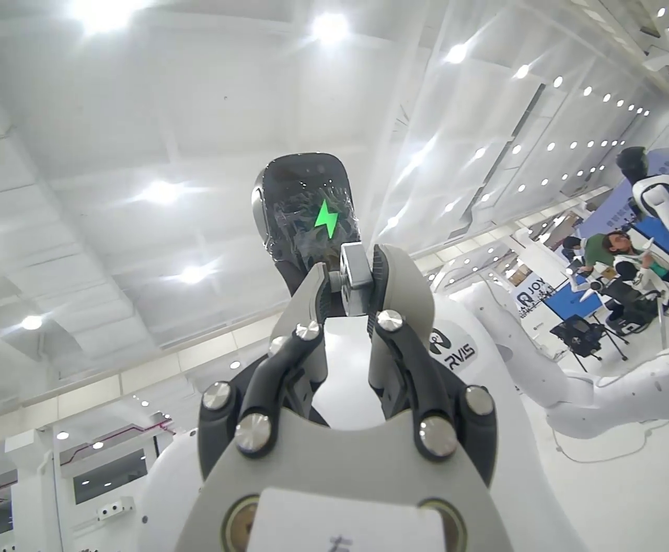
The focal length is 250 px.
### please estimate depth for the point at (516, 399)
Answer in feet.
1.0

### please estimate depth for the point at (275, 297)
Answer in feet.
15.8

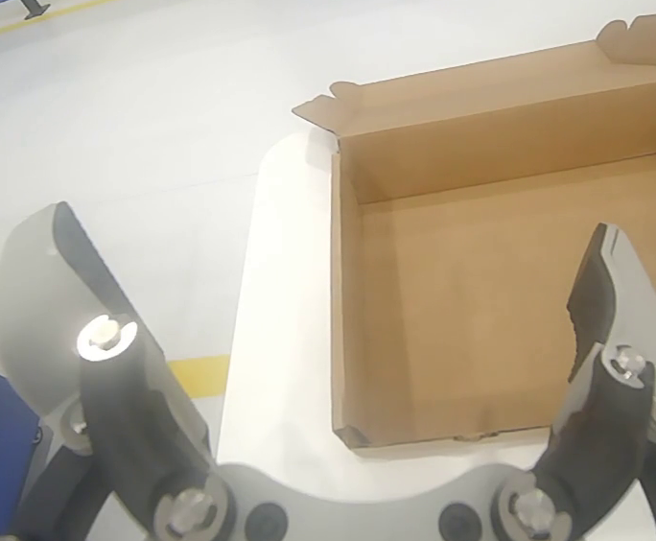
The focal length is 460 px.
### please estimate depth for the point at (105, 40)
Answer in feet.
8.1

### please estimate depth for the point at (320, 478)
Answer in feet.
1.0

